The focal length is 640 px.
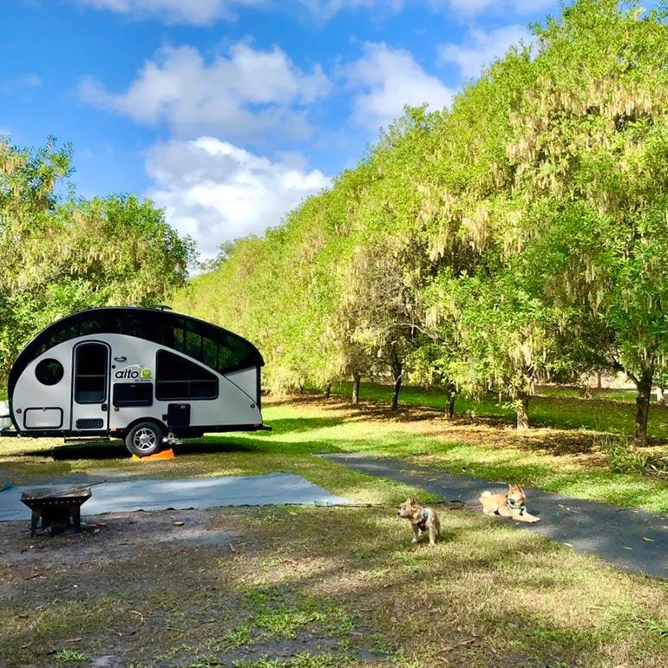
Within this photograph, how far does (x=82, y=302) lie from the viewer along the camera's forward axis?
1968 centimetres

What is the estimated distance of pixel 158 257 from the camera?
83.4ft

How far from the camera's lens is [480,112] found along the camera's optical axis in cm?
1996

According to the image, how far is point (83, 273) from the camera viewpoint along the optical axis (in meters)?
22.8

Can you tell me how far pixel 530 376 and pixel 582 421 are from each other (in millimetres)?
9502

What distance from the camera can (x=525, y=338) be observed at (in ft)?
46.9

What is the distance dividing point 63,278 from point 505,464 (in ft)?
53.8

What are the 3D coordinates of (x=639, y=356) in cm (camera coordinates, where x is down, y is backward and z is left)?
(42, -1170, -554)

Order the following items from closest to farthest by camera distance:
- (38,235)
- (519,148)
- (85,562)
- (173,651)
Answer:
1. (173,651)
2. (85,562)
3. (519,148)
4. (38,235)

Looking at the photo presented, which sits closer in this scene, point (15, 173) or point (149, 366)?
point (149, 366)

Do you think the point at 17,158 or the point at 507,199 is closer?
the point at 507,199

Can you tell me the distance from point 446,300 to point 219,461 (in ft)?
25.4

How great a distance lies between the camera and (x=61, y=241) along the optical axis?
22.2 meters

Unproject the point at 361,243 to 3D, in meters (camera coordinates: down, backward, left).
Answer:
(-3.06, -21.75, -0.92)

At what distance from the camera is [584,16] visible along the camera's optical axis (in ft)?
52.7

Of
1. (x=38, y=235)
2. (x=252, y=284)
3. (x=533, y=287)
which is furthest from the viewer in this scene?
(x=252, y=284)

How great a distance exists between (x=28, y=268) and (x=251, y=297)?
56.2 ft

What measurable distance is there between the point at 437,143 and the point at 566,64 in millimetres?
5603

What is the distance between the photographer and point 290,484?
33.7 feet

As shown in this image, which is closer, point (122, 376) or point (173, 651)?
point (173, 651)

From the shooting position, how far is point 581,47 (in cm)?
1551

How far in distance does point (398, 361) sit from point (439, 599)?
18737 millimetres

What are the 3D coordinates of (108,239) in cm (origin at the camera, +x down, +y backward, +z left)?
(-349, -2388, 838)
